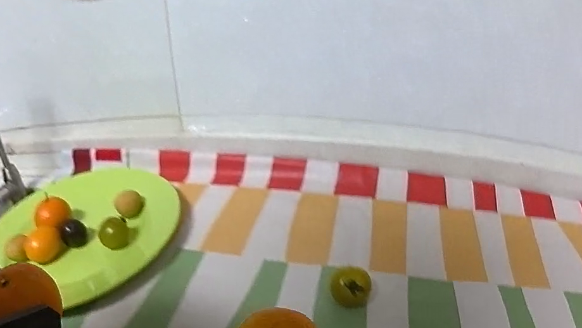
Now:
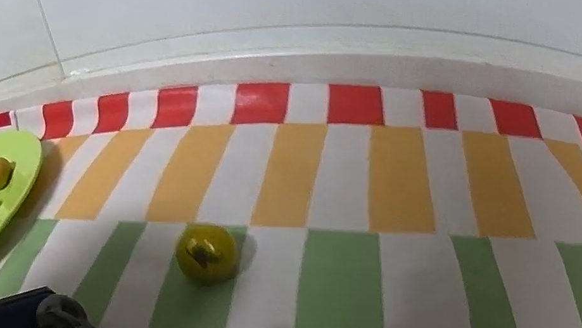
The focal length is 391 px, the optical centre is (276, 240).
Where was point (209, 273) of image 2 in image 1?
[356, 302]
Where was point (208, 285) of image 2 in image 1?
[350, 311]
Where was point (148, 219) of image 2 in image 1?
[288, 260]
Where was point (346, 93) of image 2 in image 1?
[419, 180]
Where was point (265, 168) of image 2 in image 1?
[370, 232]
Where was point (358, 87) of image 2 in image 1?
[429, 176]
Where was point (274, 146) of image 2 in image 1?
[372, 216]
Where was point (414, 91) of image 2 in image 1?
[468, 181]
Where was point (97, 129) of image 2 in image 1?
[215, 181]
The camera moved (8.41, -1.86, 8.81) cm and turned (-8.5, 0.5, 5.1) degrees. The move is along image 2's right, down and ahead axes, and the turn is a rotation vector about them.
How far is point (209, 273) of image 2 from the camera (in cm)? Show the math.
Match in image 1: (356, 302)
Lens distortion: small
Corrected for the turn = (356, 302) rotated by (8.5, -0.5, -5.1) degrees = (354, 236)
Parallax in x = 354 − 209 = 145 px
Pixels from centre = 354 − 276 = 78 px
Depth = (focal length × move right − pixels from centre × move ahead) ÷ parallax = (391 × 8.41 − 78 × 8.81) ÷ 145 = (3288.31 − 687.18) ÷ 145 = 2601.13 ÷ 145 = 17.9 cm
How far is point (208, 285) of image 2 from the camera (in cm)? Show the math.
Match in image 1: (350, 311)
Lens distortion: small
Corrected for the turn = (350, 311) rotated by (8.5, -0.5, -5.1) degrees = (349, 246)
Parallax in x = 349 − 208 = 141 px
Pixels from centre = 349 − 276 = 73 px
Depth = (focal length × move right − pixels from centre × move ahead) ÷ parallax = (391 × 8.41 − 73 × 8.81) ÷ 141 = (3288.31 − 643.13) ÷ 141 = 2645.18 ÷ 141 = 18.8 cm
